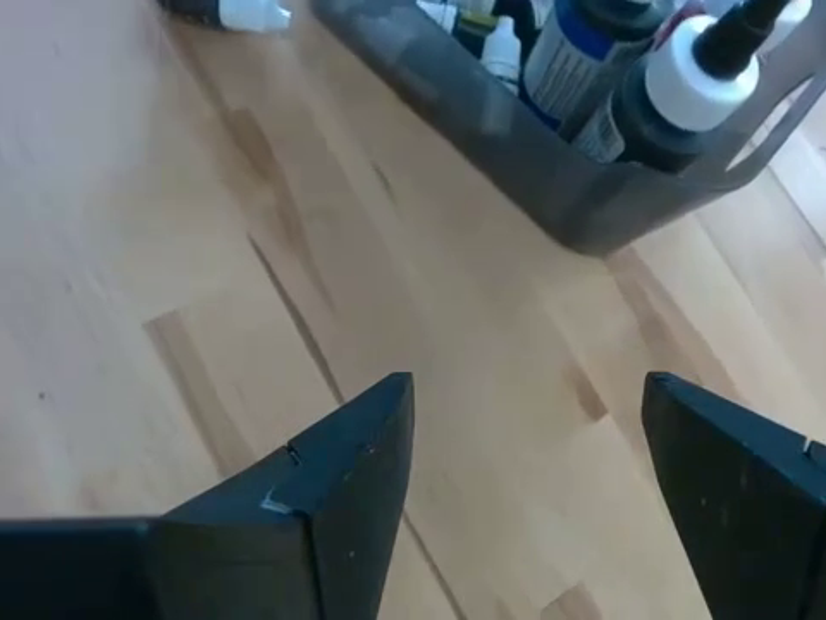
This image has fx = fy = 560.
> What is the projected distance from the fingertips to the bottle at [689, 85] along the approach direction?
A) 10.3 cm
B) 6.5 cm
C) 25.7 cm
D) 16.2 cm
B
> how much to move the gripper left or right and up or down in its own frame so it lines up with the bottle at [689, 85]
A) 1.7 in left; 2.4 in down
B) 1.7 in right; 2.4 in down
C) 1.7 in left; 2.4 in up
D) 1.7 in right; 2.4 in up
D
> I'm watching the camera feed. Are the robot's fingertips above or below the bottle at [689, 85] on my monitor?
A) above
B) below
B
